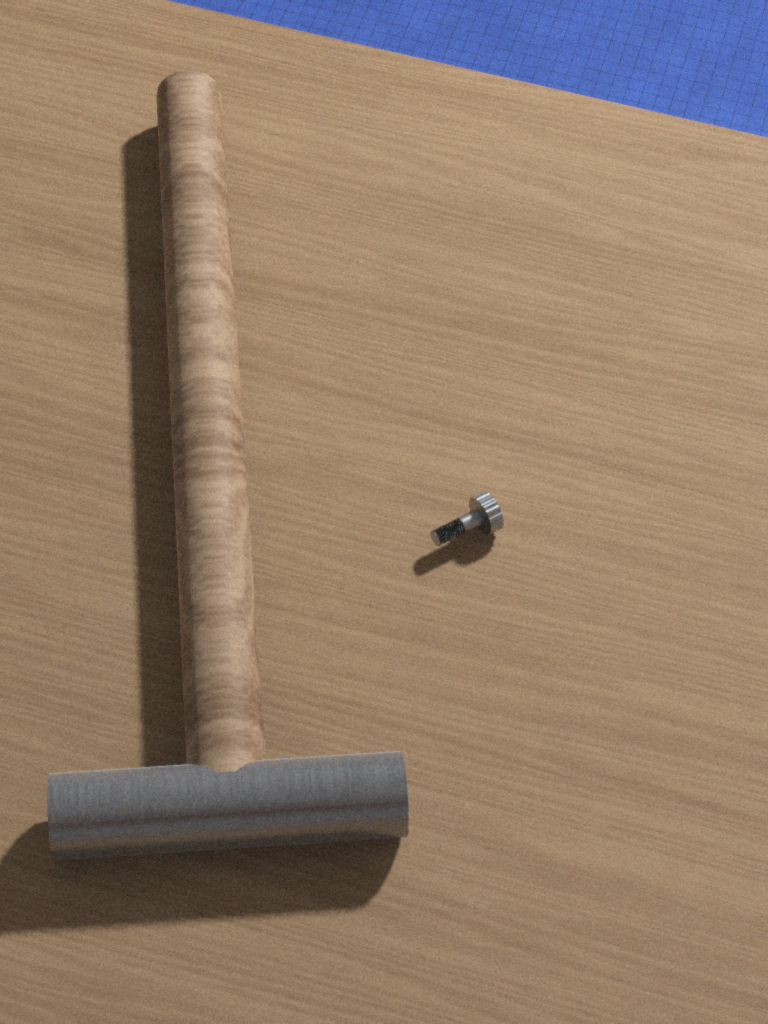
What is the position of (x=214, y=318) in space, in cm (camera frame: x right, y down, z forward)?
(-6.0, -6.9, 82.3)

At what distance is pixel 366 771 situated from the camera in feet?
2.349

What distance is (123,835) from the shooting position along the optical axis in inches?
27.88

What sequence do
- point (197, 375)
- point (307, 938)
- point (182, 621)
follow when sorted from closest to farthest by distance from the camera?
point (307, 938)
point (182, 621)
point (197, 375)

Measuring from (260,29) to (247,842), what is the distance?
0.376 meters

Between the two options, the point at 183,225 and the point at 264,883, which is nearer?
the point at 264,883

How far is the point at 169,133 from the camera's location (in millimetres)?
877

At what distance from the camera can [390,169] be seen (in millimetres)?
901

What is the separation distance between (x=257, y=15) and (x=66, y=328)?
1.490 meters

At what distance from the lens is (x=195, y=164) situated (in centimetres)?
86.5

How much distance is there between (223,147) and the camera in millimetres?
884

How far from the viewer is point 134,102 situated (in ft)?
3.012

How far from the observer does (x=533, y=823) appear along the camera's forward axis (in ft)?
2.417

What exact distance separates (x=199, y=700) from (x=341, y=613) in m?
0.070

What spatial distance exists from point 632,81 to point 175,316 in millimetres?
1489

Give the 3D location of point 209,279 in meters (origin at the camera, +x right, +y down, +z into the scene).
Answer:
(-0.063, -0.083, 0.832)

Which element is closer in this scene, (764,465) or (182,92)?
(764,465)

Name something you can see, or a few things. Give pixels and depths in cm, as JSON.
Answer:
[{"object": "hammer", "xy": [215, 576], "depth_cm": 75.8}]
